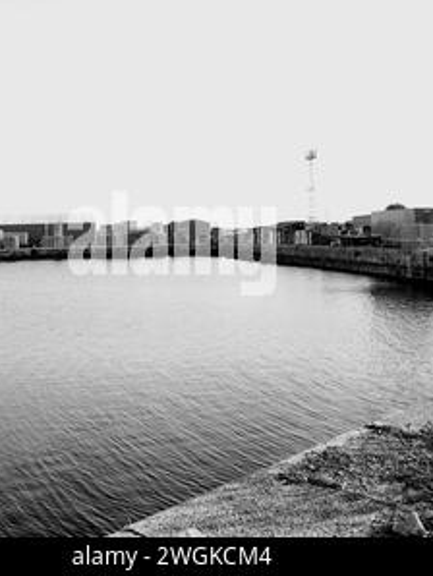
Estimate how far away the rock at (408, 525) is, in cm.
570.7
